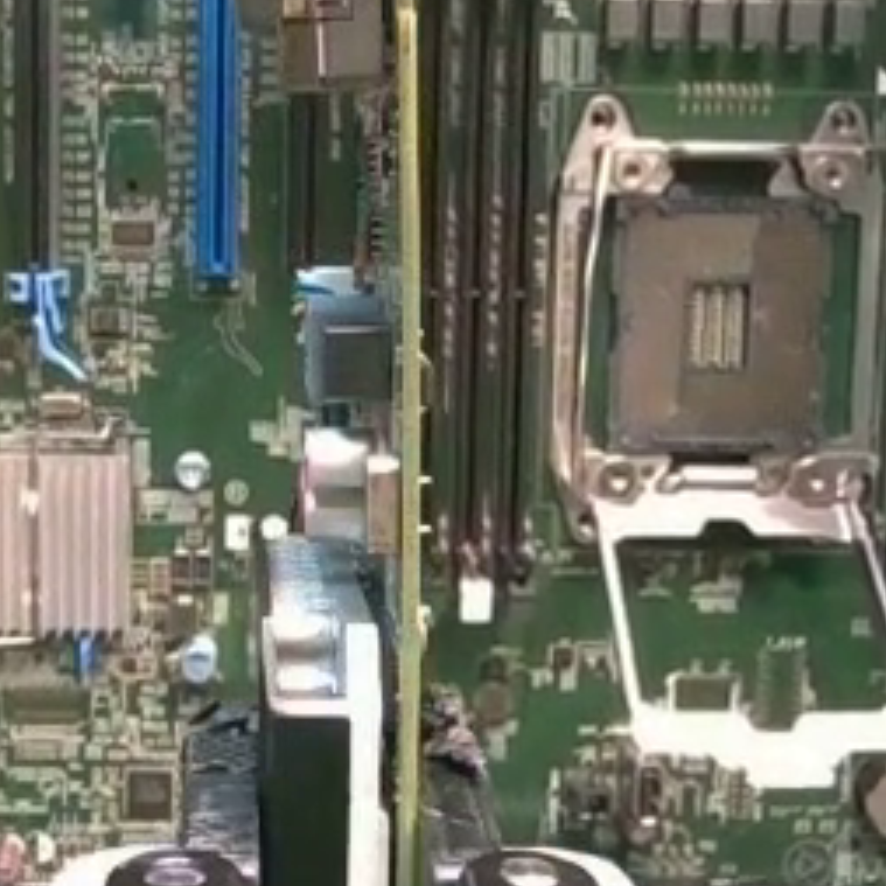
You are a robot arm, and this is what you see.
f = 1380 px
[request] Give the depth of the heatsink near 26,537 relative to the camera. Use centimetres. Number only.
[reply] 31.7
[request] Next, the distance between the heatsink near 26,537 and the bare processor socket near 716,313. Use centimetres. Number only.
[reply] 16.7
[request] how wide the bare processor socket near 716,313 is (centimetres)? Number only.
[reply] 4.9
